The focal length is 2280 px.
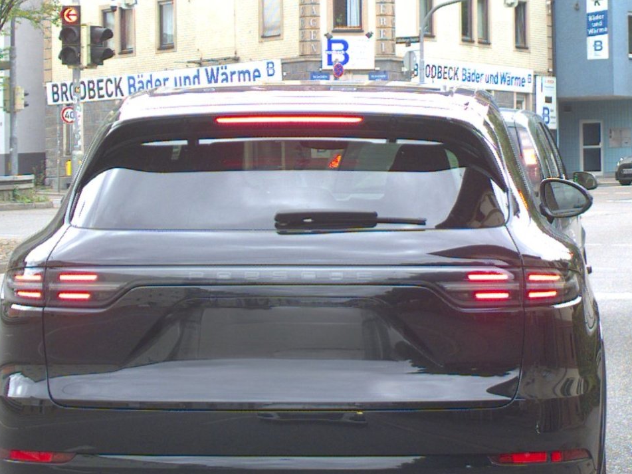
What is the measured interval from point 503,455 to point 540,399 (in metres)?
0.19

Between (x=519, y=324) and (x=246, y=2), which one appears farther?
(x=246, y=2)

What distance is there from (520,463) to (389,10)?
6382 cm

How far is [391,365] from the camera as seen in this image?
649 centimetres

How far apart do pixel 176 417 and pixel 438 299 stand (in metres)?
0.83

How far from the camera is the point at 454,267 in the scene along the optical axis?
6.60 m

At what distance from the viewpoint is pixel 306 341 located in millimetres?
6555

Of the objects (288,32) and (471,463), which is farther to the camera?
(288,32)

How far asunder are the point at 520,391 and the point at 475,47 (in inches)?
2658

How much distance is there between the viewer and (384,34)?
6984 centimetres

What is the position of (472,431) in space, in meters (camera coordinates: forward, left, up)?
(6.48, -0.45, -0.55)

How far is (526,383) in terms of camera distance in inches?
260

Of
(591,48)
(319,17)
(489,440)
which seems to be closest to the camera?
(489,440)

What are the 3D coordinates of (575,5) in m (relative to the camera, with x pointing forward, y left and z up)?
(79.49, -9.07, 8.04)

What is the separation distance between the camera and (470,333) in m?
6.59

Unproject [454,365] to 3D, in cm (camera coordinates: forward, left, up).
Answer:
(659, -40, -37)

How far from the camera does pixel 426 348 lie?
6.59 meters

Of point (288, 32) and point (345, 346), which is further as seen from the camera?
point (288, 32)

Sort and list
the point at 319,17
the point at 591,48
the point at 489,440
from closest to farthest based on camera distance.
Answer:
the point at 489,440 < the point at 319,17 < the point at 591,48

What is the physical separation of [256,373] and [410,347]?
0.45m

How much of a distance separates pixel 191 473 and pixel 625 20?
73.3 meters

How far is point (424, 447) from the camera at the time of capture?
656cm

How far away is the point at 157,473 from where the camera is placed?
6672mm
